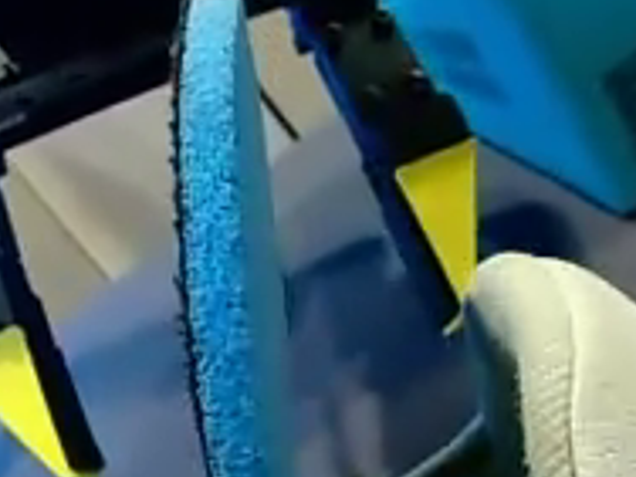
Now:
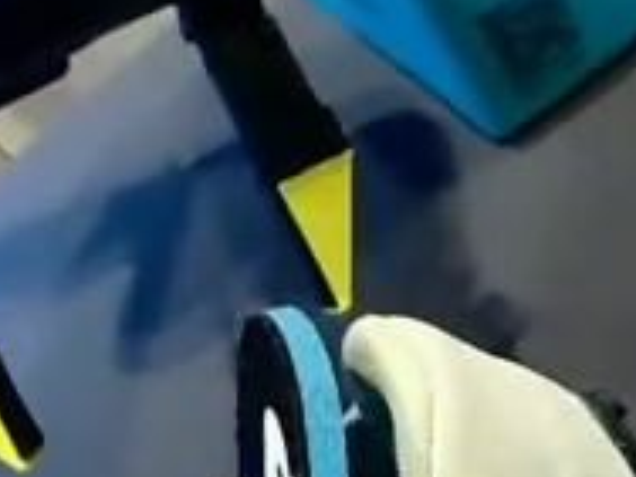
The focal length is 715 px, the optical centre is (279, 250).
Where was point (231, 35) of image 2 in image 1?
[348, 36]
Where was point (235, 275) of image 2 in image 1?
[344, 369]
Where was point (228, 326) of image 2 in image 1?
[335, 418]
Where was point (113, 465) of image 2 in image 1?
out of view
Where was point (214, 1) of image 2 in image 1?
out of view
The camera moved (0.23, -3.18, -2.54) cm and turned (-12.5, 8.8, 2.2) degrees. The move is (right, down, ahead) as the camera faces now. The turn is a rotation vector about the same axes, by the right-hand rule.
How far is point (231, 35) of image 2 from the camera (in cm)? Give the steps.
Match in image 1: (348, 36)
Lens distortion: too large to triangulate
Estimated depth ≈ 17.7 cm
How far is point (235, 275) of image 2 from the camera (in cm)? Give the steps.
Match in image 1: (344, 369)
Lens distortion: small
Without the rotation = (344, 369) rotated by (12.5, -8.8, -2.2) degrees = (235, 211)
Shift in y = 211 - 275 = -64 px
Pixels from centre = 211 - 250 = -39 px
Depth = (focal length × move down - pixels from centre × move ahead) / shift = (715 × (-3.18) - (-39) × (-2.54)) / (-64) = (-2273.7 - 99.06) / (-64) = -2372.76 / (-64) = 37.1 cm
